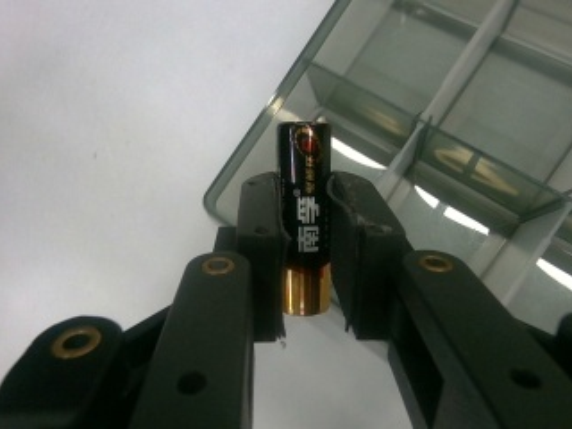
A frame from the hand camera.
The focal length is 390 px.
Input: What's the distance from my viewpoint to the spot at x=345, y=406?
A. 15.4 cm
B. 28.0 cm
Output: A
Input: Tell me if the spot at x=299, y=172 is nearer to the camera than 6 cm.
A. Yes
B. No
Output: B
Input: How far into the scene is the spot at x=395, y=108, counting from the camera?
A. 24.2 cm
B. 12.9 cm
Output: B
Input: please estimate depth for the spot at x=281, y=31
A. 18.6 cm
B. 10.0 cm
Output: A
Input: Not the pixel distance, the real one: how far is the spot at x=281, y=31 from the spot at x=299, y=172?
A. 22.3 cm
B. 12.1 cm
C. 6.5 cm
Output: B
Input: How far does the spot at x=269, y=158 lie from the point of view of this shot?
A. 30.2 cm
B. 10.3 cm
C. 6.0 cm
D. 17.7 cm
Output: D
